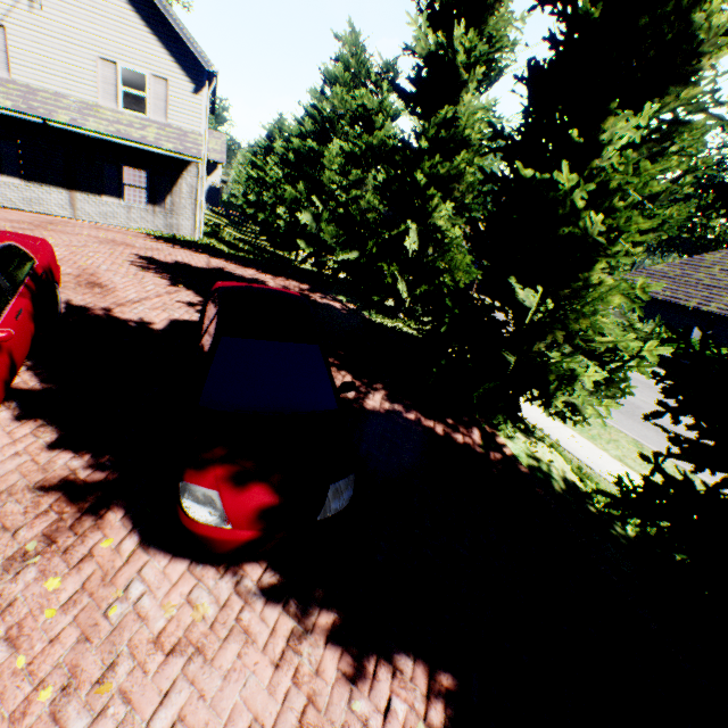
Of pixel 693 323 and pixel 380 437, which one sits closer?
pixel 380 437

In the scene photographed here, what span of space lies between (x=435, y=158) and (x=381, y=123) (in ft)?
20.5

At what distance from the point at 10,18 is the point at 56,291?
14650 mm

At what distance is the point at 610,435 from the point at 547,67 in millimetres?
8729

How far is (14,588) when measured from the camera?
3.06 m

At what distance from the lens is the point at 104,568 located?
3.36m

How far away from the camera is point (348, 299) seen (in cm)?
1180

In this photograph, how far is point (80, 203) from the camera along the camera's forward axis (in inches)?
605

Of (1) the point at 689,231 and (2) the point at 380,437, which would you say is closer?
(2) the point at 380,437

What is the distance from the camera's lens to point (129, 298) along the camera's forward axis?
7.52 meters

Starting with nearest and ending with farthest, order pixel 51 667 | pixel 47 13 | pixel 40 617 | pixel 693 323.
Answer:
pixel 51 667, pixel 40 617, pixel 47 13, pixel 693 323

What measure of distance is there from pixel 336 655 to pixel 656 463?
4.19 metres

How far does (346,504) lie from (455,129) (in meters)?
9.78

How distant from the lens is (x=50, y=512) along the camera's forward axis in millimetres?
3629

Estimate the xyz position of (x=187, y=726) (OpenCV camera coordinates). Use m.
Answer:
(-1.29, 2.64, 2.65)

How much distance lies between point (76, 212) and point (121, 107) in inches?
182

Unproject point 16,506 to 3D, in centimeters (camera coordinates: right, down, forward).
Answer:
(-342, 140, 358)

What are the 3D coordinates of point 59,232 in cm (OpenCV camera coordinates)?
(-978, -422, 1170)

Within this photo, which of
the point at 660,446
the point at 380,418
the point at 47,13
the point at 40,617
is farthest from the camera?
the point at 47,13

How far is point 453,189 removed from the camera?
11.1 meters

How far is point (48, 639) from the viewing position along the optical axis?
2848mm

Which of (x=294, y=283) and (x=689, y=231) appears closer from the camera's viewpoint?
(x=294, y=283)

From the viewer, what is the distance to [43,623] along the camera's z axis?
292 centimetres
